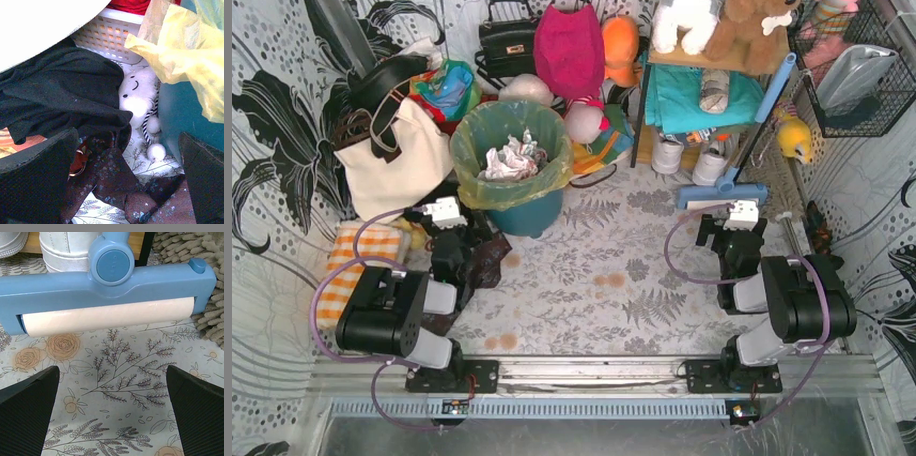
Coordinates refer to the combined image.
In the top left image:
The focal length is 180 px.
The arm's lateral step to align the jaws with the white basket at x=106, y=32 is 30 mm to the left.
